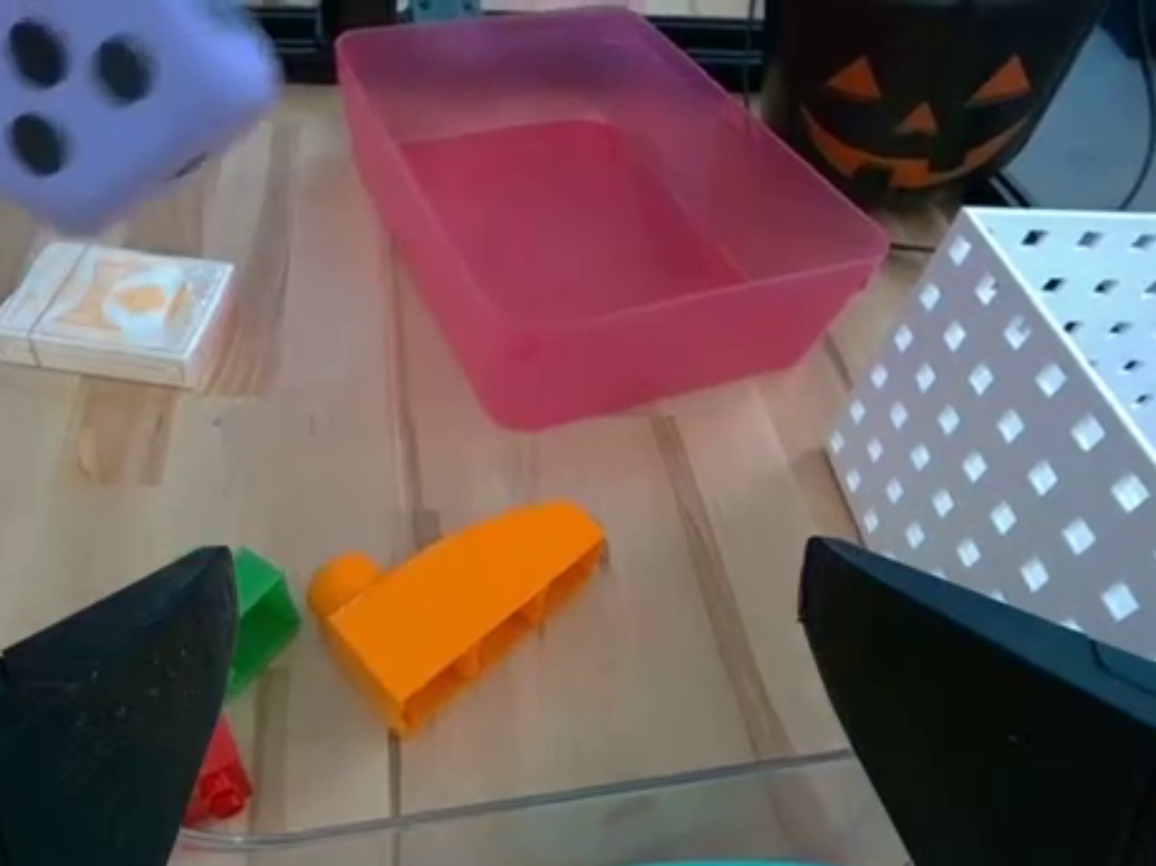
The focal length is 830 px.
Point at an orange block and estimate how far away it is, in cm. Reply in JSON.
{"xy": [465, 607], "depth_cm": 27.0}
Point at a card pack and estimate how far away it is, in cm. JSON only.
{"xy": [112, 319], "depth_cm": 36.0}
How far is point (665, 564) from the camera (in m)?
0.319
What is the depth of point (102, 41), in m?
0.208
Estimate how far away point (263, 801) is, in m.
0.255
